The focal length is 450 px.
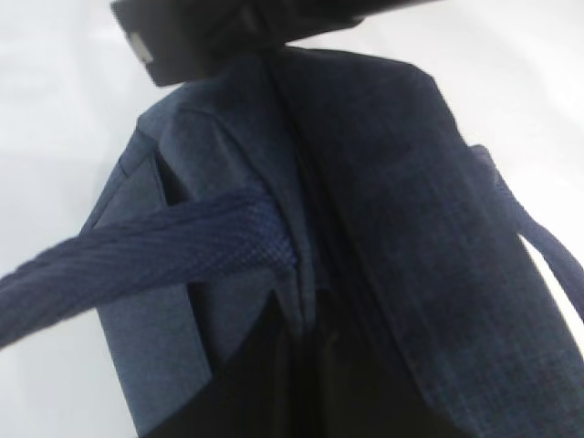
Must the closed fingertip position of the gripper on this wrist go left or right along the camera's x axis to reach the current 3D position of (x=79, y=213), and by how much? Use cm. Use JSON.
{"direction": "left", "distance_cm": 13.3}

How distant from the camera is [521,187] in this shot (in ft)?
1.12

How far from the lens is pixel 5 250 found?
0.27 meters

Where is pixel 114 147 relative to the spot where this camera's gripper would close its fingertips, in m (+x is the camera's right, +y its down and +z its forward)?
(-0.117, -0.072, 0.171)

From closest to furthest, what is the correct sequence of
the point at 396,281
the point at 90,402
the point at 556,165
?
the point at 396,281 → the point at 90,402 → the point at 556,165

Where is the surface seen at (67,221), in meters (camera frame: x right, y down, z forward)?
(-0.136, 0.010, 0.275)

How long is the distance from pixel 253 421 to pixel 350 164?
69mm

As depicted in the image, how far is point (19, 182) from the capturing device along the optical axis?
10.84 inches

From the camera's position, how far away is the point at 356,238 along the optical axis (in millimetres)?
112

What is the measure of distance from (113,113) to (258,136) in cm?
21.5

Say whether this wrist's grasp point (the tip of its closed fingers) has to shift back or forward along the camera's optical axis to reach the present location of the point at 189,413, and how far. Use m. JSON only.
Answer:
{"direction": "back", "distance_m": 0.053}

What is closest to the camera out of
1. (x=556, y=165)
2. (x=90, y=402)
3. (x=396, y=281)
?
(x=396, y=281)

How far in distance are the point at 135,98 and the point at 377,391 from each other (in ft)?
0.90

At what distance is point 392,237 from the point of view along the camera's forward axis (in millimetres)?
113

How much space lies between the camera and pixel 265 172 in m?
0.11

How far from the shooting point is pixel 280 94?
0.397 ft

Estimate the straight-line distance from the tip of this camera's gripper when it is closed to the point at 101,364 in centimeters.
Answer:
18.8

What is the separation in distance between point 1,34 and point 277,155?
27.8 cm

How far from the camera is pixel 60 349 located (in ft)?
0.85

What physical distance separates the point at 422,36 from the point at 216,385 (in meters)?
0.35

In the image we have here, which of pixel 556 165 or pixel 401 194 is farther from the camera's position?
pixel 556 165

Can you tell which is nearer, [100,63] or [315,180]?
[315,180]

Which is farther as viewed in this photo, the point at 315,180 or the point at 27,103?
the point at 27,103

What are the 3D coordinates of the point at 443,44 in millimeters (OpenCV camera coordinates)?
(121, -127, 360)

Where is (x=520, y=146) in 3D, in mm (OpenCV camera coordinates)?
(177, -45, 350)

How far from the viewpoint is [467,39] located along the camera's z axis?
1.198ft

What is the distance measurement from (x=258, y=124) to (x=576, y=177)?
330 mm
